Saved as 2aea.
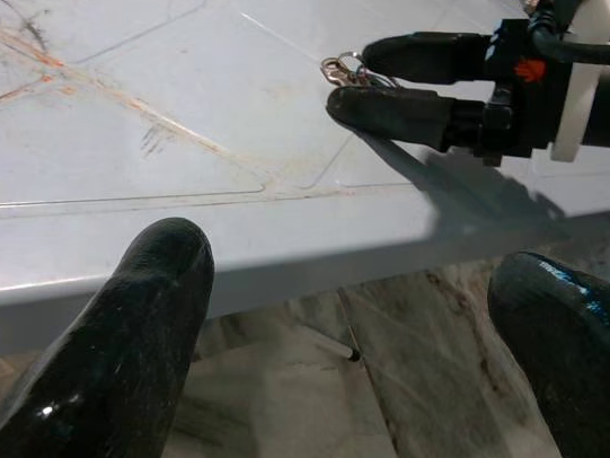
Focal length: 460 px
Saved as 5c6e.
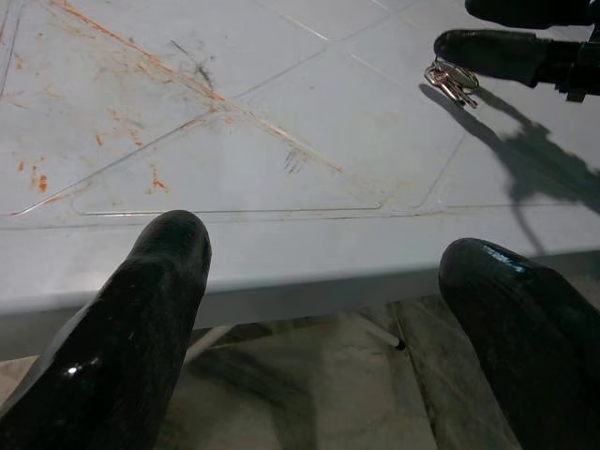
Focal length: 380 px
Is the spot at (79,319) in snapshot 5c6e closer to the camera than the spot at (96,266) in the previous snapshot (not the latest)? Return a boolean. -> True
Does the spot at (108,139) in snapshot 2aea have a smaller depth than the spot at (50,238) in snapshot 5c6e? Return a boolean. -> False
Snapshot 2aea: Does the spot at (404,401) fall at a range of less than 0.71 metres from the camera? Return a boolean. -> False
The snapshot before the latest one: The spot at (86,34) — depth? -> 0.217 metres
